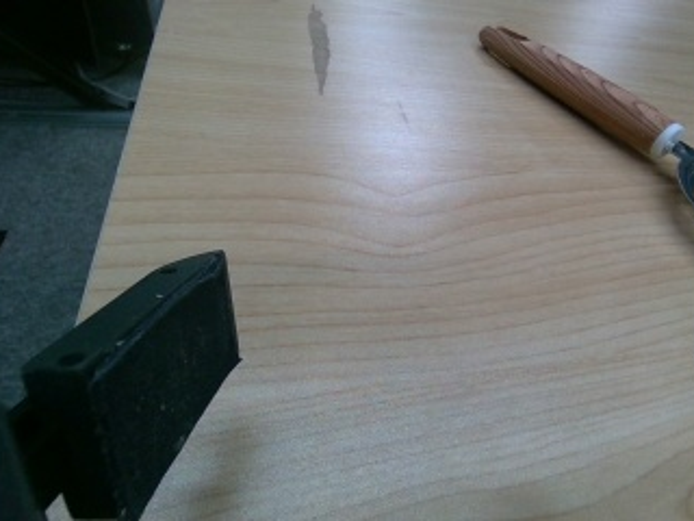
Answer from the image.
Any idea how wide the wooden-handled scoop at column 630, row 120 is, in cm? roughly 1.9 centimeters
